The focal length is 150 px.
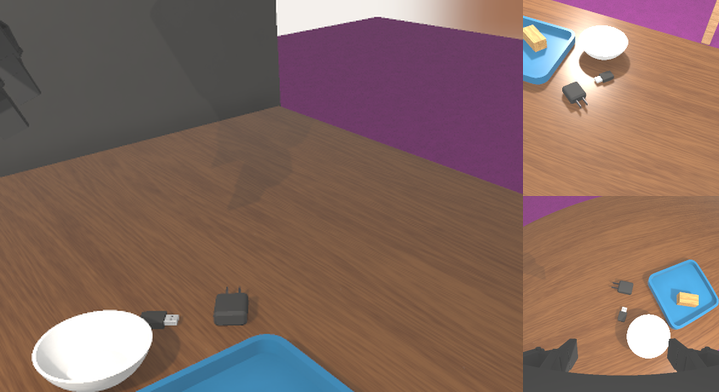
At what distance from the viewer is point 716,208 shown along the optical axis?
0.55 metres

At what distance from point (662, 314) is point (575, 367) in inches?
9.99

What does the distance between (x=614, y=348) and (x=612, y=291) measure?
145 mm

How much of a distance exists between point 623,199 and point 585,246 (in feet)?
0.93

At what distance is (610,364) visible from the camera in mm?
325

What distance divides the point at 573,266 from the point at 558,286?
7.4 cm

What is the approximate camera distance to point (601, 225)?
0.48 m

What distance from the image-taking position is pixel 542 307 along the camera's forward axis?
0.37m

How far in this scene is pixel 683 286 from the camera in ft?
1.29

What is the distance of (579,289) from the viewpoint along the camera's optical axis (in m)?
0.39

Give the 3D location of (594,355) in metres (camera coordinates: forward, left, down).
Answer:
(0.333, 0.063, 0.146)

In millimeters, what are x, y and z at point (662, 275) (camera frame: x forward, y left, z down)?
(404, -117, -53)

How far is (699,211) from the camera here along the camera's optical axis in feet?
1.72

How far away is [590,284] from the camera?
39.8 centimetres

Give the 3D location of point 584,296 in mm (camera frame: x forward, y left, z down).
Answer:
(386, 97, 5)

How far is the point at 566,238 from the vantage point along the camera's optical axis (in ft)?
1.50
